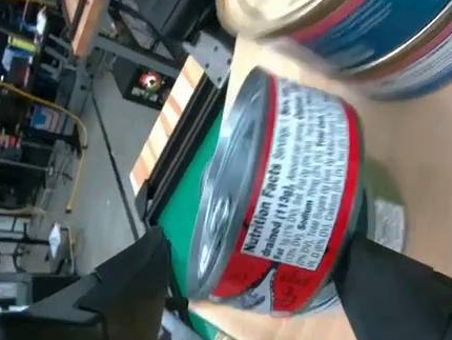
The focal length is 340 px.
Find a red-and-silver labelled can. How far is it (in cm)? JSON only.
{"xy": [287, 204], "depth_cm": 9.1}
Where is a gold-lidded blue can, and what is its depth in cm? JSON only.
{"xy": [372, 36], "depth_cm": 11.3}
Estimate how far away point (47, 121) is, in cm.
437.2
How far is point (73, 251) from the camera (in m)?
3.914
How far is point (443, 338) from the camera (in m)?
0.059
